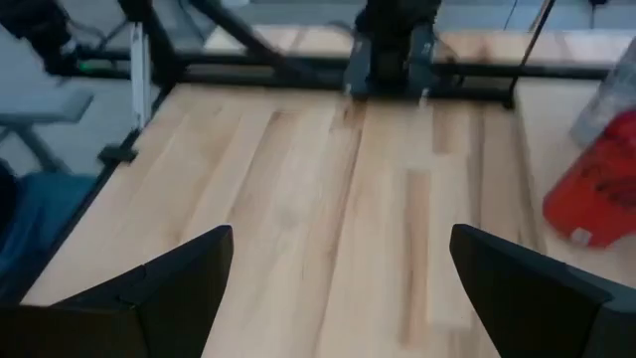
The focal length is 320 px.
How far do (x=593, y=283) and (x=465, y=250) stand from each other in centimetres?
3.5

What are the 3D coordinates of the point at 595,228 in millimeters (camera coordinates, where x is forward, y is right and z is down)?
(253, 224, 38)

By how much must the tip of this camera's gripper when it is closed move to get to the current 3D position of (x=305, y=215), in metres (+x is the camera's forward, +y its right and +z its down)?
(0.269, -0.021, 0.023)

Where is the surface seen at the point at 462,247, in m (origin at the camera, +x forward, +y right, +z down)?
(0.100, 0.046, 0.021)

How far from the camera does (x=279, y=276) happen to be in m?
0.338

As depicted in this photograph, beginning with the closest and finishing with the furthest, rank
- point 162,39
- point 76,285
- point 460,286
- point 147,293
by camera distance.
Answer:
1. point 147,293
2. point 460,286
3. point 76,285
4. point 162,39

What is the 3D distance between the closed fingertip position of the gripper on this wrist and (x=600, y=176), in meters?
0.235

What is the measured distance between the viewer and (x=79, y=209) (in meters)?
0.423

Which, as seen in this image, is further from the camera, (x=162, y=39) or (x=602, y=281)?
(x=162, y=39)

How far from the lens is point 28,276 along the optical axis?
0.369m

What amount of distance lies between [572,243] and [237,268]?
320mm

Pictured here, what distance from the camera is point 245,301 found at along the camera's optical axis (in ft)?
1.073

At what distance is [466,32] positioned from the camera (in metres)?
0.555

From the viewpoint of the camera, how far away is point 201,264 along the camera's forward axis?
0.082 metres

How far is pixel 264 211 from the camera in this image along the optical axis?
1.272 feet

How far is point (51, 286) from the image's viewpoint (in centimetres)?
36.1

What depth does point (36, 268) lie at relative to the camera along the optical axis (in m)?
0.376

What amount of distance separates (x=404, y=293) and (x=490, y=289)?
0.806 ft

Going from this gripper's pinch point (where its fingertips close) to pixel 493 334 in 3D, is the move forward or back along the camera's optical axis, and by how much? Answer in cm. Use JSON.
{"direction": "back", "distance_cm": 2.4}

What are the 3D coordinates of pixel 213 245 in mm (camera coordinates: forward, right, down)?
(89, -28, 18)

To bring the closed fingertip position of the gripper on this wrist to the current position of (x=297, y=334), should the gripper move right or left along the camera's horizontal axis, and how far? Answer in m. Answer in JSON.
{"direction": "left", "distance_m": 0.027}

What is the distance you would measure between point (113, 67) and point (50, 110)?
153mm

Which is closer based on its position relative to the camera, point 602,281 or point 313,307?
point 602,281

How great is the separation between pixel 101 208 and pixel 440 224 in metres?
0.425

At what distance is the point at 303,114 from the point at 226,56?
0.198m

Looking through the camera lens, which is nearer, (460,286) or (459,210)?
(460,286)

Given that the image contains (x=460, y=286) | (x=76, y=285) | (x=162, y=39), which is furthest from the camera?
(x=162, y=39)
